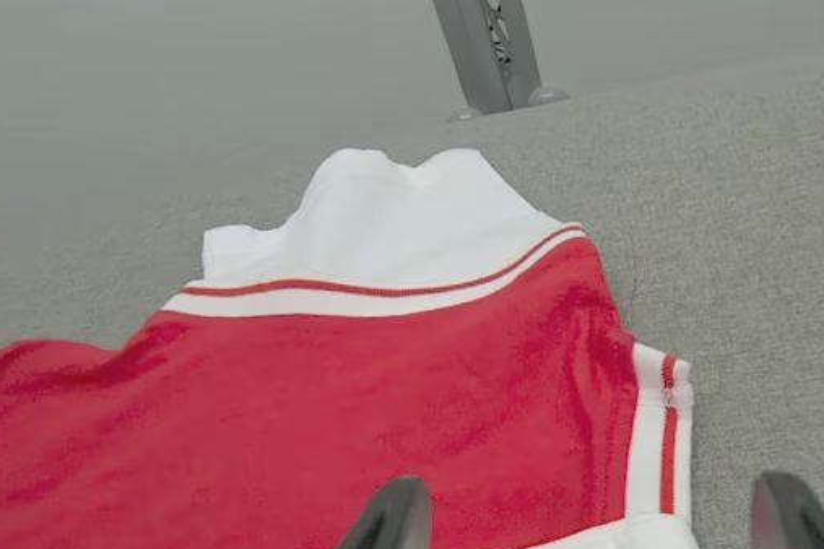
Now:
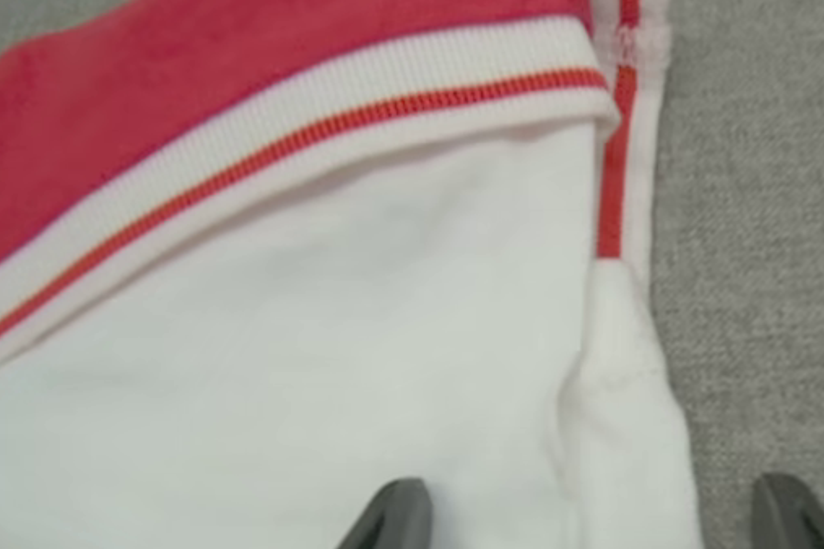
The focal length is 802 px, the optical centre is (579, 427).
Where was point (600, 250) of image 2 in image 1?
[660, 514]
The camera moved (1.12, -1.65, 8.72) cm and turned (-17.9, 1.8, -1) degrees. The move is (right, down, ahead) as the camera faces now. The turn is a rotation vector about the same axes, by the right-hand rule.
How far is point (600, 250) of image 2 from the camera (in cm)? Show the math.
In image 1: (660, 514)
Lens distortion: small
Without the rotation = (660, 514) rotated by (17.9, -1.8, 1) degrees = (636, 262)
Shift in x = 636 − 600 = 36 px
Pixels from centre = 636 − 579 = 57 px
Depth = (focal length × move right − pixels from centre × move ahead) ÷ shift = (802 × 1.12 − 57 × 8.72) ÷ 36 = (898.24 − 497.04) ÷ 36 = 401.2 ÷ 36 = 11.1 cm
